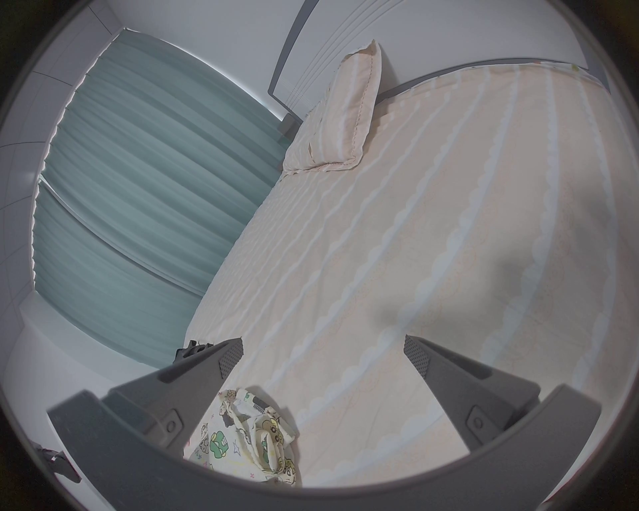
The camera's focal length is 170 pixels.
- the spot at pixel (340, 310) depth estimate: 21 cm
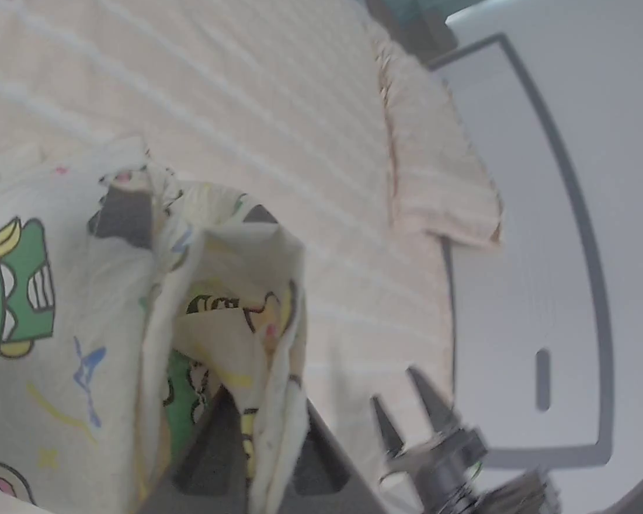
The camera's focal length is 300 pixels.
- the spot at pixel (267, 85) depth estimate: 39 cm
